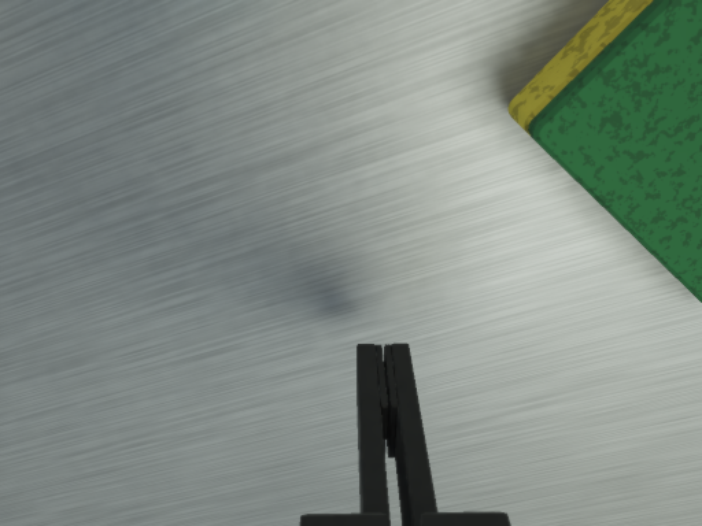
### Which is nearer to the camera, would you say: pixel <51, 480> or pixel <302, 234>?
pixel <302, 234>

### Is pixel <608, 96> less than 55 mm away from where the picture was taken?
nope

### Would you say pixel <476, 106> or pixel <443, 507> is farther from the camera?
pixel <443, 507>

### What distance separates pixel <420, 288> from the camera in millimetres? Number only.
156

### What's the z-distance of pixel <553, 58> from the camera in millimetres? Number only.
121

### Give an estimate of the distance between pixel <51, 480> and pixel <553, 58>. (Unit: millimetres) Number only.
234

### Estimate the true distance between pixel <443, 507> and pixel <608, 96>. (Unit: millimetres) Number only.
171

